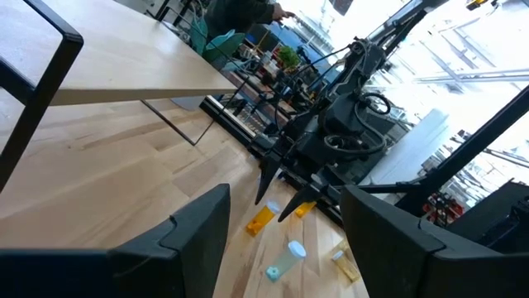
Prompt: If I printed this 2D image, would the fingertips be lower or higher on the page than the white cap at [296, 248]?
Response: higher

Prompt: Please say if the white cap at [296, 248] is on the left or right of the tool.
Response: right

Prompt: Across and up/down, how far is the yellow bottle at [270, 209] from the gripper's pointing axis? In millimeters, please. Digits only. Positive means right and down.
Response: [-4, 182]

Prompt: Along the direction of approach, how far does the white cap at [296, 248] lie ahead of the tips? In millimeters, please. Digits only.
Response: 207

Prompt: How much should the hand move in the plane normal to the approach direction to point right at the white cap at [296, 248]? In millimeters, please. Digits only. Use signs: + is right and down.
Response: [31, 199]

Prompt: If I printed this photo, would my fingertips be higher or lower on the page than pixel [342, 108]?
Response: lower

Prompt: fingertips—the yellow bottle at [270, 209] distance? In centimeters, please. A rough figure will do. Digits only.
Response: 33

